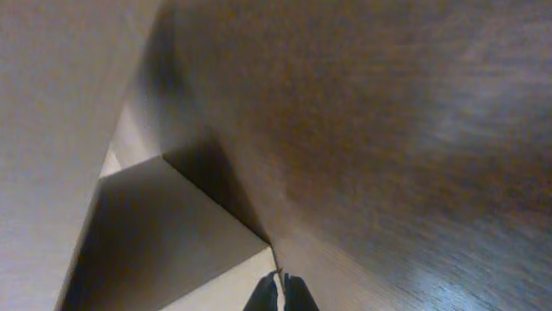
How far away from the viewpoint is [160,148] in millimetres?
305

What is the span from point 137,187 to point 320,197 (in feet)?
0.61

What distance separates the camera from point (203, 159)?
0.20 m

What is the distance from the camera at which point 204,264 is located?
0.15m

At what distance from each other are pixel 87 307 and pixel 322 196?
0.373ft

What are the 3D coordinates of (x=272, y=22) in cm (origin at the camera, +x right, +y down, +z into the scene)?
(-0.1, -3.5, 9.2)

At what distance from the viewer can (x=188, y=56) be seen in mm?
156

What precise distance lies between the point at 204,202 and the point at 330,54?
0.513 ft

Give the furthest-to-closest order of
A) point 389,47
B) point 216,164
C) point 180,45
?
point 216,164, point 180,45, point 389,47

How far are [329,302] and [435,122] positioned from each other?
0.301 ft

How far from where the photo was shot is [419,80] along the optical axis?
60mm

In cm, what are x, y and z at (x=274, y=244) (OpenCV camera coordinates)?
(-0.1, 4.0, 15.4)

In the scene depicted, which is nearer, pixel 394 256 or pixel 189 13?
pixel 394 256

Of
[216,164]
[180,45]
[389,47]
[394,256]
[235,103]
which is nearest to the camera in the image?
[389,47]

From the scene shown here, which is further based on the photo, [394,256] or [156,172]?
[156,172]

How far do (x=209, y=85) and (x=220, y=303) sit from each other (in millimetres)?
95

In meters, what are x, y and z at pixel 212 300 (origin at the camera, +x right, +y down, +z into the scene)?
(-0.028, 0.063, 0.147)

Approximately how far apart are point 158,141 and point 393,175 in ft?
0.86

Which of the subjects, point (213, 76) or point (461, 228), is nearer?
point (461, 228)

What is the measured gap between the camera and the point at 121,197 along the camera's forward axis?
0.24 m

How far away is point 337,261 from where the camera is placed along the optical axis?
11.1 cm

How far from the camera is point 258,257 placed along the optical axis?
15.5 centimetres

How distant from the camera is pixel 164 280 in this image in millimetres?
149
